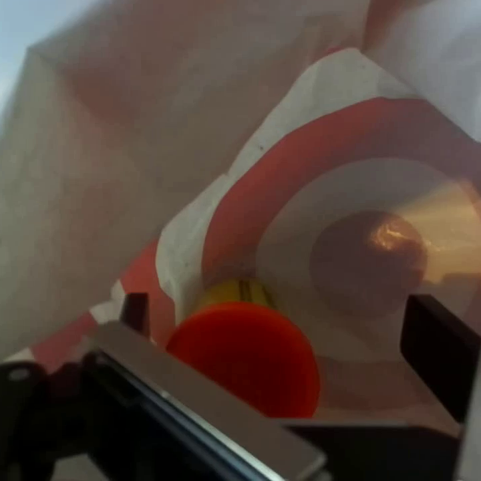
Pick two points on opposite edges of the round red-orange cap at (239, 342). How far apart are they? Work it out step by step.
Real size: about 4.5 cm
Endpoints: (195, 314), (319, 394)
Apparent size = sqrt((319 - 195)^2 + (394 - 314)^2) = 148 px
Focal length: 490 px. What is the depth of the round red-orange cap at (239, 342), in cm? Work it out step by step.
Distance from the camera = focal length * real size / apparent size = 490 * 4.5 / 148 = 14.9 cm
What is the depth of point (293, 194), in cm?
19.3
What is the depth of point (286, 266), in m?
0.202
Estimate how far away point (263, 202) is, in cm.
19.5
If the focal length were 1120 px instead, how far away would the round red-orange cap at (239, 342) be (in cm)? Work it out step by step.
Distance from the camera = focal length * real size / apparent size = 1120 * 4.5 / 148 = 34.1 cm
